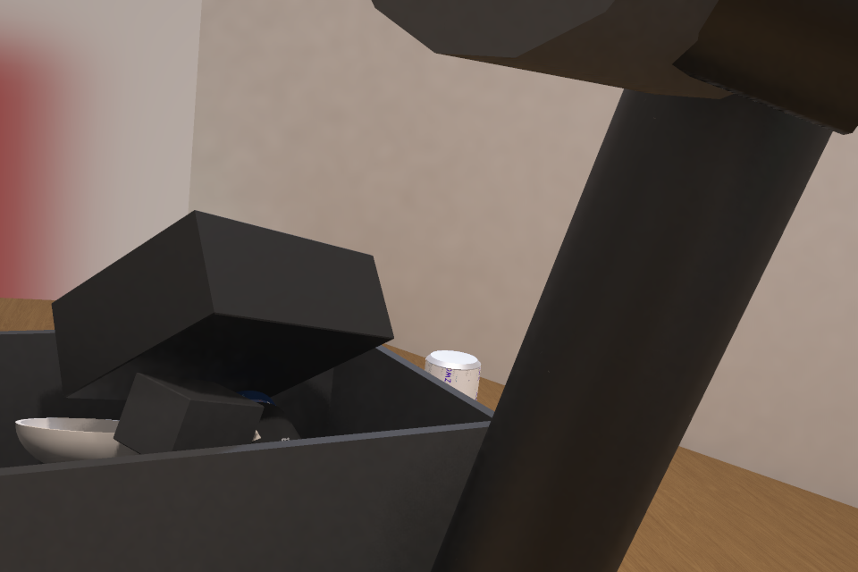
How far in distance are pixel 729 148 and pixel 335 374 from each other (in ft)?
1.83

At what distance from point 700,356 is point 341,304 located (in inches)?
13.51

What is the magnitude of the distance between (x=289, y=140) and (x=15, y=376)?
4.70 meters

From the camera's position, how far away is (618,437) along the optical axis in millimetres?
331

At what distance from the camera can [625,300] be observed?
12.44 inches

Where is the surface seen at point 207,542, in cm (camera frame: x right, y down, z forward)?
(-12.1, 14.1, 50.4)

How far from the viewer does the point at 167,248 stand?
0.56 metres

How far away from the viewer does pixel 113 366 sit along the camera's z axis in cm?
57.1

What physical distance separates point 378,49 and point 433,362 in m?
4.11

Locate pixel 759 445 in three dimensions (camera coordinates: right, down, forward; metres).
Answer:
(1.284, 0.620, 3.584)

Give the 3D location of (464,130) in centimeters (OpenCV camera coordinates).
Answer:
(17.0, -74.5, 442.6)

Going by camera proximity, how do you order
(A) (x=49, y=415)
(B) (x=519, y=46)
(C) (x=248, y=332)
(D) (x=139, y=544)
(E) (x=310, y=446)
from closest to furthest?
1. (B) (x=519, y=46)
2. (D) (x=139, y=544)
3. (E) (x=310, y=446)
4. (C) (x=248, y=332)
5. (A) (x=49, y=415)

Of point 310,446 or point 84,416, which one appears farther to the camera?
point 84,416

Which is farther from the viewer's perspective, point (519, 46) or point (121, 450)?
point (121, 450)

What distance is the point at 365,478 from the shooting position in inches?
21.61

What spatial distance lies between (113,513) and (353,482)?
138 millimetres

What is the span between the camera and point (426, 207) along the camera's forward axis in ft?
15.14

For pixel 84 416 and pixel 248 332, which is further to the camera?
pixel 84 416

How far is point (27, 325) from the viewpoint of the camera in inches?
174.56

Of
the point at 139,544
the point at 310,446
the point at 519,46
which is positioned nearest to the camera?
the point at 519,46

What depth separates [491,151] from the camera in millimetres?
4330

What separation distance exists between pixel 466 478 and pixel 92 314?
0.26 metres

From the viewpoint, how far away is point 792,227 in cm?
344.2
